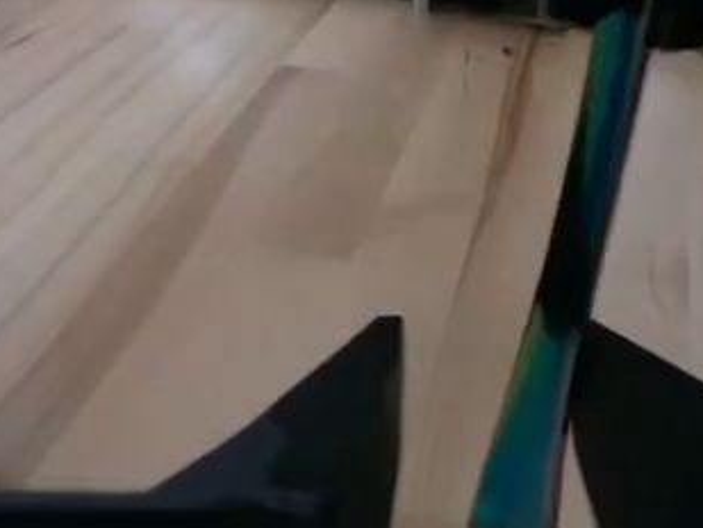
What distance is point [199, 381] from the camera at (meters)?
0.269 meters
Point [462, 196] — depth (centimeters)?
34.2 centimeters
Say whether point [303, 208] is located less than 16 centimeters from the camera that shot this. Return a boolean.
false
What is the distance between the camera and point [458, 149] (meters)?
0.371 meters
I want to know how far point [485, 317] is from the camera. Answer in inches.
11.3 inches
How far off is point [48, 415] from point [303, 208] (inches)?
5.3 inches
